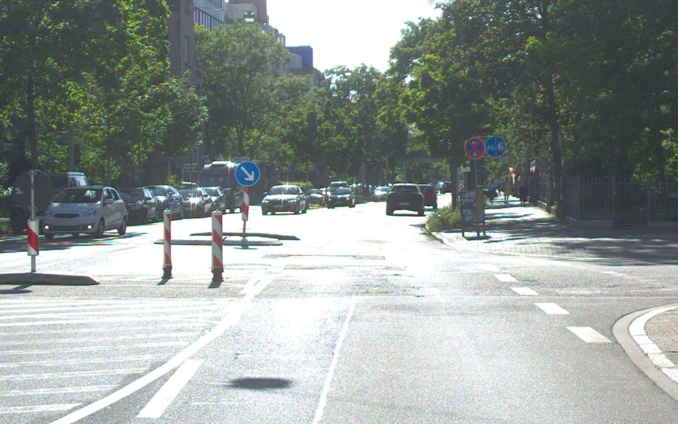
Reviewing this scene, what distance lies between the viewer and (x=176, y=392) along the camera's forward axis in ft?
36.4

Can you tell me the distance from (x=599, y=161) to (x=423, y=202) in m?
25.6

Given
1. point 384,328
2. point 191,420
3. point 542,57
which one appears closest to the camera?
point 191,420

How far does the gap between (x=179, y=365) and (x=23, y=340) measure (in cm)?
241

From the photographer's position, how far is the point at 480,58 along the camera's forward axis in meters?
62.7

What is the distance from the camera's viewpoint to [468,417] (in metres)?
10.1

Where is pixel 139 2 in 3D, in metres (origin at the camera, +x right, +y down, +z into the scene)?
(-6.68, -6.96, 52.94)

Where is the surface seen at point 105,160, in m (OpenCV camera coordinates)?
(-11.70, -2.59, 79.36)

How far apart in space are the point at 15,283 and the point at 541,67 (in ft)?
118

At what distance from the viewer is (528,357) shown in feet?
44.0

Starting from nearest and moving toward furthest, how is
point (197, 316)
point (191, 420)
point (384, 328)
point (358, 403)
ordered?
point (191, 420) < point (358, 403) < point (384, 328) < point (197, 316)

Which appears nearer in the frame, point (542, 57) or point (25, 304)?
point (25, 304)

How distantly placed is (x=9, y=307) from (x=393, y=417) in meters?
9.26

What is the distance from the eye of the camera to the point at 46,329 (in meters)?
15.5

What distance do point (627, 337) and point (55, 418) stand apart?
22.5 ft

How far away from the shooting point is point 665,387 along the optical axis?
11.6m

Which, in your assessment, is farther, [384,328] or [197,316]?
[197,316]

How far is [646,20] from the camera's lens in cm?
4652

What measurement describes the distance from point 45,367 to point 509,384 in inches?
145

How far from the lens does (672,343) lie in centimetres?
1435

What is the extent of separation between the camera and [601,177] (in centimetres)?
4992

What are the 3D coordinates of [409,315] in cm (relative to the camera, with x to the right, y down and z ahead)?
(76, 112, 1723)

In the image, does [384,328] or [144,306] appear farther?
[144,306]
